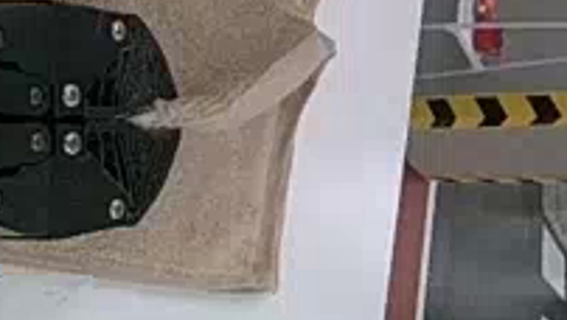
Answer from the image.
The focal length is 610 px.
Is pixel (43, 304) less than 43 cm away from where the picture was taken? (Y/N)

Y.

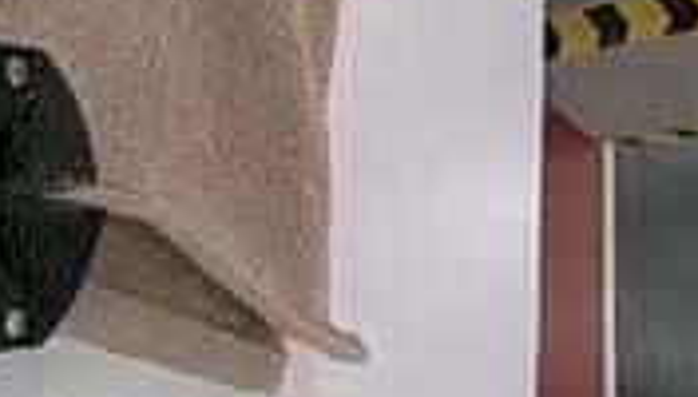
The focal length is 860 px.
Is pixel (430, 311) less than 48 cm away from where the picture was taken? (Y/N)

Y.

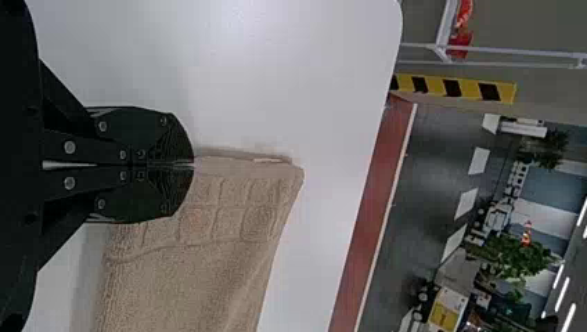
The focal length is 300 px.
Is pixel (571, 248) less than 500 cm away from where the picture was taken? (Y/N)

N.

